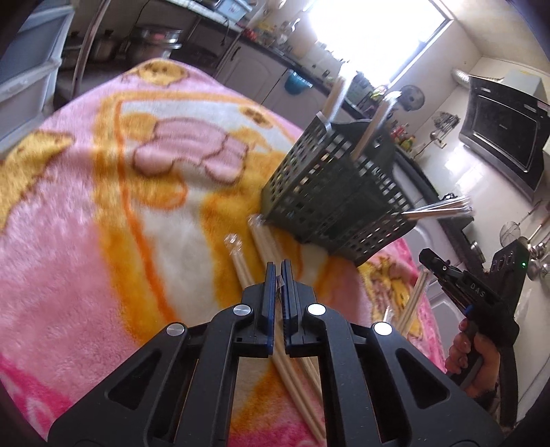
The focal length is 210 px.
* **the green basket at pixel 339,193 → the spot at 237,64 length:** 1.489 metres
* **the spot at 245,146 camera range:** 0.321 metres
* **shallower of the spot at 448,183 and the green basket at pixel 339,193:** the green basket at pixel 339,193
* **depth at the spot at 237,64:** 1.190 metres
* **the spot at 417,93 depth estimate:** 1.483 metres
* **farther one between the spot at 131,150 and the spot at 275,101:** the spot at 275,101
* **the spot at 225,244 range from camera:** 0.184 metres
